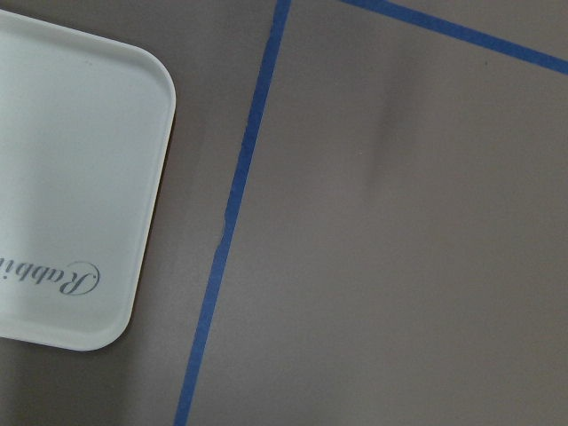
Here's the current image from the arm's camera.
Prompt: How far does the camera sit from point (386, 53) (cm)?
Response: Around 31.1 centimeters

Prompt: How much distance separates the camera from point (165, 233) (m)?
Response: Around 0.312 meters

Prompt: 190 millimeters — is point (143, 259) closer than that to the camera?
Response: No

